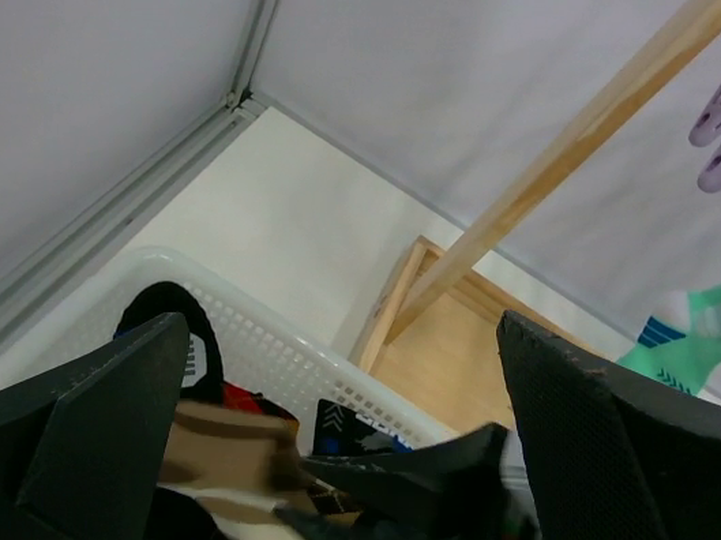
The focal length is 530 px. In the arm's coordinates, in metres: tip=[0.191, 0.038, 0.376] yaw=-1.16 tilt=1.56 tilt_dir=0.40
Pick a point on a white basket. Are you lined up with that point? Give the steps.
White basket: pixel (270, 359)
Spot straight below the gripper: (165, 536)
Error right in the picture ~ 0.060 m
Error up in the picture ~ 0.145 m
Picture right, in the arm's axes = (cos(yaw), sin(yaw)) = (cos(-1.16), sin(-1.16)) = (0.399, -0.917)
Picture up, in the arm's axes = (-sin(yaw), cos(yaw)) = (0.917, 0.399)
Move = error right * picture right + error up * picture up = 0.060 * (0.399, -0.917) + 0.145 * (0.917, 0.399) = (0.157, 0.003) m
Goal = tip + move = (0.191, 0.038) + (0.157, 0.003) = (0.348, 0.041) m
Length of the move = sqrt(0.157**2 + 0.003**2) = 0.157 m
Lined up (within 0.02 m)? 0.157 >= 0.02, so no
